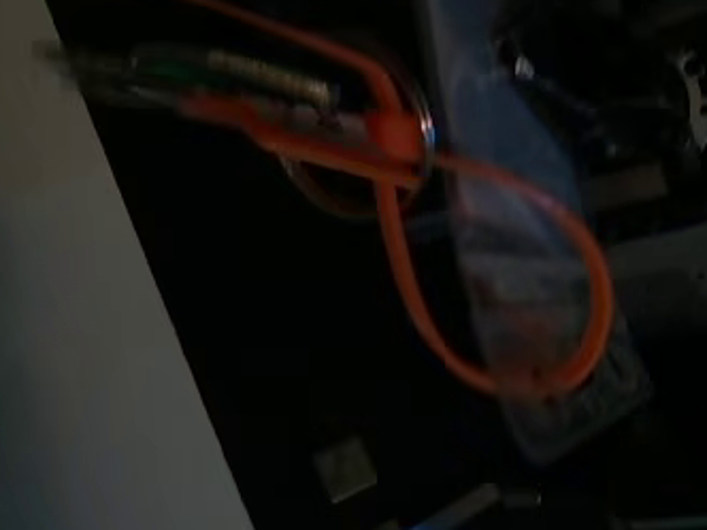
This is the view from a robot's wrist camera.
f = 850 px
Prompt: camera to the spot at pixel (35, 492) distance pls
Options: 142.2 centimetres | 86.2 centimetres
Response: 86.2 centimetres

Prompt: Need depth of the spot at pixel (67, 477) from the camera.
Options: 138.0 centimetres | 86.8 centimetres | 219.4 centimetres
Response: 86.8 centimetres

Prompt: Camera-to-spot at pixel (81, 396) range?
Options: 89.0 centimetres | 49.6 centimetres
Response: 89.0 centimetres

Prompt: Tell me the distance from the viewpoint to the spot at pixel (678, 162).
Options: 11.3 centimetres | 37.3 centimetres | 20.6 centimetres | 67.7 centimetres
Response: 20.6 centimetres

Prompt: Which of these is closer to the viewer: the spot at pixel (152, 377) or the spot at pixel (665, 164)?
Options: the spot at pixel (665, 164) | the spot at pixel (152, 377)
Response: the spot at pixel (665, 164)

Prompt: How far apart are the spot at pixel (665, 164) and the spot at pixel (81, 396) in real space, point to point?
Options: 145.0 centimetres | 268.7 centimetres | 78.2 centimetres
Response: 78.2 centimetres

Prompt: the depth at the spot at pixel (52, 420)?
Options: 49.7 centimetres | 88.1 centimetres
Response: 88.1 centimetres

